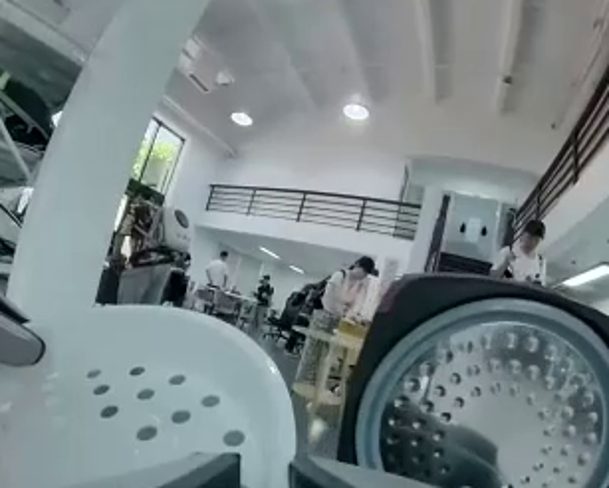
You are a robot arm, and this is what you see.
- Estimate the camera's range to the spot at pixel (14, 268). Tell me briefly.
- Somewhere near 0.741 meters.
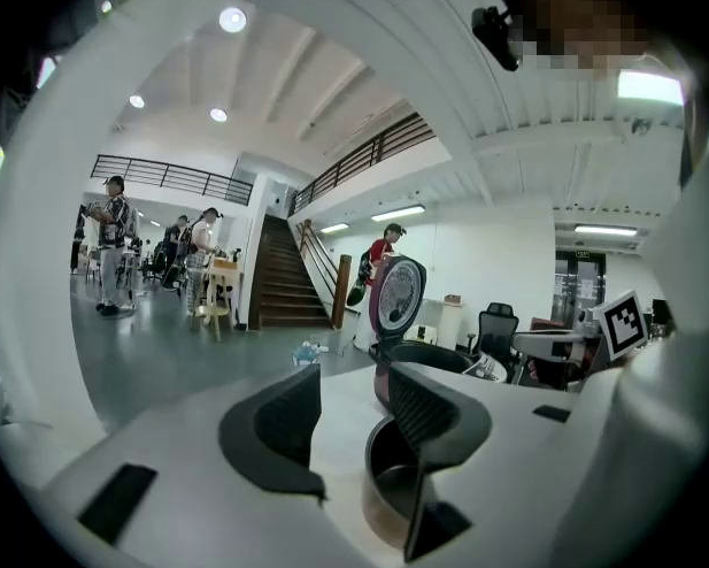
- Estimate the camera's range to the spot at pixel (334, 323). Tell me briefly.
- Somewhere near 2.938 meters.
